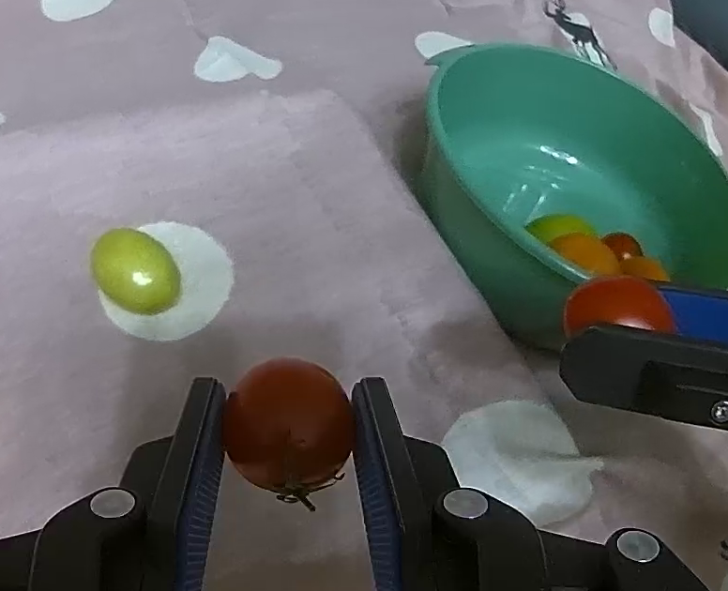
Prompt: Give a pixel on a red tomato, and its distance along the optical axis in cm. If it isn't there, say "N/A".
Response: (289,425), 10.8cm

Prompt: Compute the depth of the point at (3,533) in camera coordinates. Answer in cm. Reply in plain English.
Response: The depth is 18.1cm.

Prompt: The point at (546,37) or the point at (400,445), farther from camera? Reply in plain English.
Response: I think the point at (546,37).

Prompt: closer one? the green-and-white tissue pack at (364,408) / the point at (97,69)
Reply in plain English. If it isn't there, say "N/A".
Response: N/A

